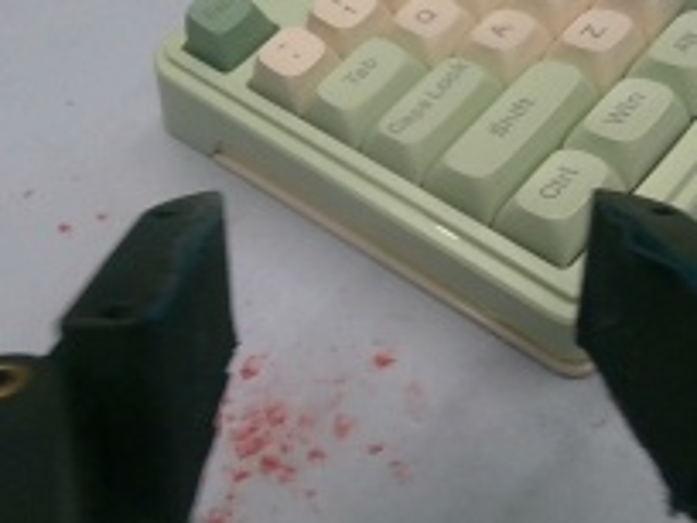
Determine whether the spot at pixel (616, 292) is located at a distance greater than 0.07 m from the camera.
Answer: yes
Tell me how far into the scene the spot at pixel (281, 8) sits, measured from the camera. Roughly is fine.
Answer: 0.20 m
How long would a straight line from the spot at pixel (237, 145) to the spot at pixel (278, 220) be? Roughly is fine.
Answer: 0.02 m
